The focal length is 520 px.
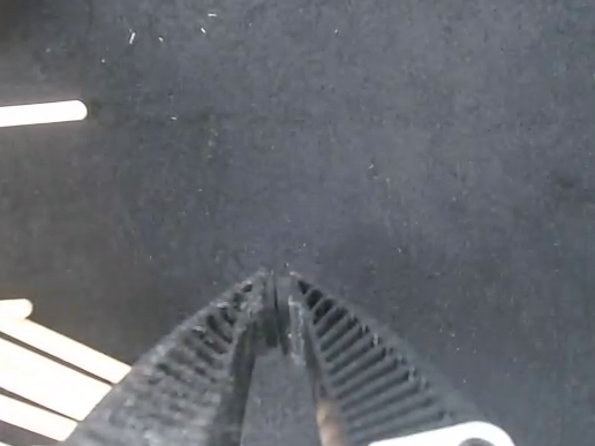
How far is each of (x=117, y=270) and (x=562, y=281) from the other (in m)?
0.136

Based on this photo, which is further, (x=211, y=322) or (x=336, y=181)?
(x=336, y=181)

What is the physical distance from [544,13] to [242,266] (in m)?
0.127

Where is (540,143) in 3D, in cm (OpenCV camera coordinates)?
(7.7, -2.5, 16.3)

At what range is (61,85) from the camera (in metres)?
0.164

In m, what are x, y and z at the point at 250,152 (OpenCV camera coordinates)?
(-0.014, -0.022, 0.163)

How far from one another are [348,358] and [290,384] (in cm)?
6.0

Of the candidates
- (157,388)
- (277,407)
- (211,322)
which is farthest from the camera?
(277,407)

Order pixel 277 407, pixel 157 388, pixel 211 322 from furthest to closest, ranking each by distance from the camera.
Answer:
pixel 277 407, pixel 211 322, pixel 157 388

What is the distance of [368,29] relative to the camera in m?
0.166

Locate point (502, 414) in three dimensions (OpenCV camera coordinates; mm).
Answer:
(61, 57, 156)

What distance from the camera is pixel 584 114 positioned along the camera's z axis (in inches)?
6.45

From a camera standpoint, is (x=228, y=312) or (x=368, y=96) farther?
(x=368, y=96)

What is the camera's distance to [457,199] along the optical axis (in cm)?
16.2

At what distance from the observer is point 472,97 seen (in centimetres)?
16.4

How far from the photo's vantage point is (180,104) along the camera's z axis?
16.4 cm

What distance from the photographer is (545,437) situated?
0.156 metres

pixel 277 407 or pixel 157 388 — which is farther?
pixel 277 407

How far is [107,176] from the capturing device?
16.2 centimetres

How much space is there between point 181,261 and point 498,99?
111 mm

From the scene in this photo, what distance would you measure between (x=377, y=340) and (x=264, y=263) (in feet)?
0.203

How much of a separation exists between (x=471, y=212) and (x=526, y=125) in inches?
1.32

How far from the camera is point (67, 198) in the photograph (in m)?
0.161
